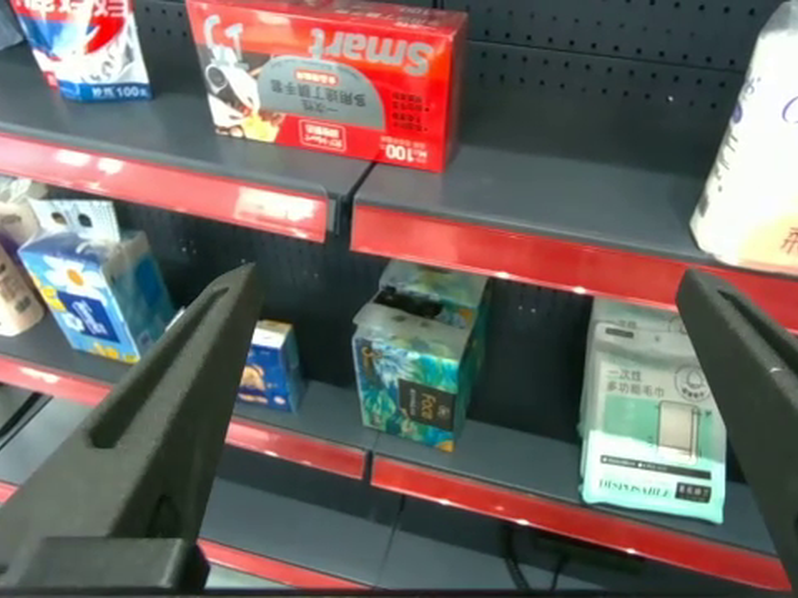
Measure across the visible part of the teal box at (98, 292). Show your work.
True span: about 15.1 cm
Opposite edges: (54, 315), (155, 265)
Span in the image = sqrt((155 - 54)^2 + (315 - 265)^2) = 113 px
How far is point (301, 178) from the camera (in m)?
0.47
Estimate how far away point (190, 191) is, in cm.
47.9
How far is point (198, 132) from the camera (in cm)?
52.1
